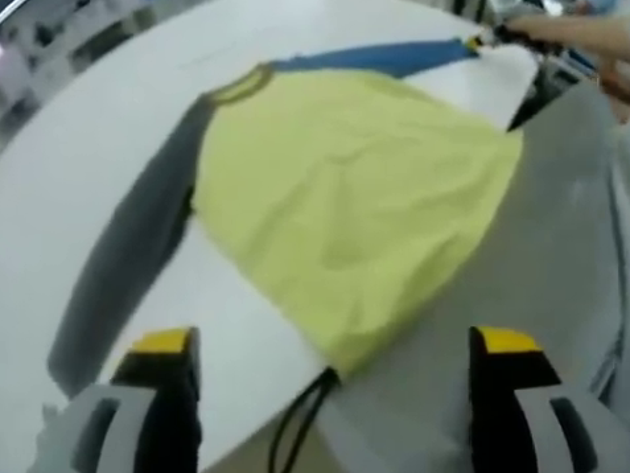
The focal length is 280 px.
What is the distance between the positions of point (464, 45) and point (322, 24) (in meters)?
0.335

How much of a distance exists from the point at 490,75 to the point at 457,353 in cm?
49.9

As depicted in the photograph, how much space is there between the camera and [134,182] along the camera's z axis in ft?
1.046

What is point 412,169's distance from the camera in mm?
293

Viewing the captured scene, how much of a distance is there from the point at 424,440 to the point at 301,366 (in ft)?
0.396

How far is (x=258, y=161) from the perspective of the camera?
313 millimetres

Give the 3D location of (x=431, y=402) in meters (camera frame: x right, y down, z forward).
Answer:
(0.090, 0.136, 0.185)

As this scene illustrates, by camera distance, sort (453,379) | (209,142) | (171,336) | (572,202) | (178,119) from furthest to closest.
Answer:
(178,119), (209,142), (572,202), (453,379), (171,336)

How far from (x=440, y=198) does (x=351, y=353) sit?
0.590 ft

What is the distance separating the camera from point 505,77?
0.396 metres

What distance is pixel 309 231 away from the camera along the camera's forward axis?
0.264 m

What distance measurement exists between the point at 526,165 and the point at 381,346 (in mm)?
276

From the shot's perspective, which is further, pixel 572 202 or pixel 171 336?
pixel 572 202

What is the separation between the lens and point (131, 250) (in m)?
0.270

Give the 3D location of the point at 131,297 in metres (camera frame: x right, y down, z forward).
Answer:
(-0.193, 0.068, 0.245)

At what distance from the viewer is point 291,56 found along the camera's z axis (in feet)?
1.459

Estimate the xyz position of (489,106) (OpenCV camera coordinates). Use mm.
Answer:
(277, -203, 349)

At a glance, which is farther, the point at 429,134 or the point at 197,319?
the point at 429,134

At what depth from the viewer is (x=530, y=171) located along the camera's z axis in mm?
262

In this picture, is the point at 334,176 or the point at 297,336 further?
the point at 334,176

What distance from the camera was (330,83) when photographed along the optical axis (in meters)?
0.382

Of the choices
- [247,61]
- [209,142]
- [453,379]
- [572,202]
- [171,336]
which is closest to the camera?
[171,336]

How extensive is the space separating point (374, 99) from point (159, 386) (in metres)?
0.397
